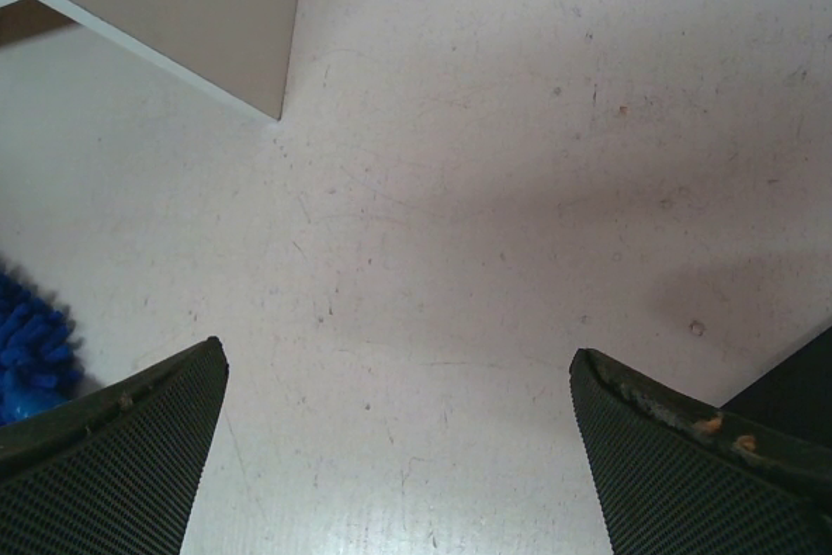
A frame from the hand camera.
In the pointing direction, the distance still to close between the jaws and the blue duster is 8 cm.
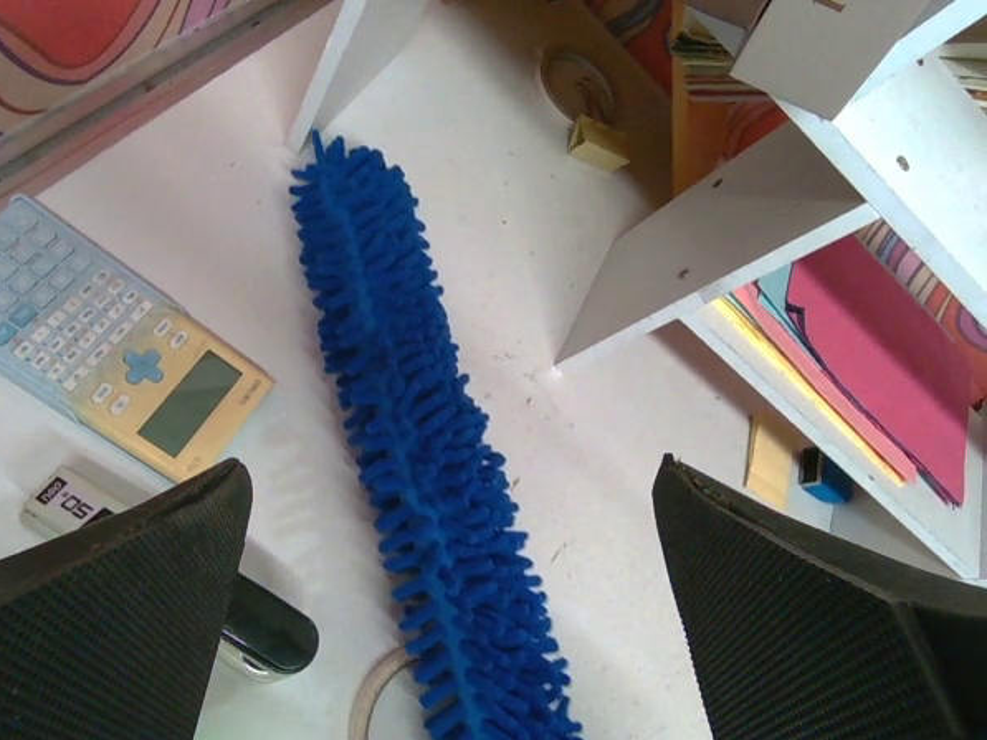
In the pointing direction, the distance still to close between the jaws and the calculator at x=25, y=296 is 16 cm.
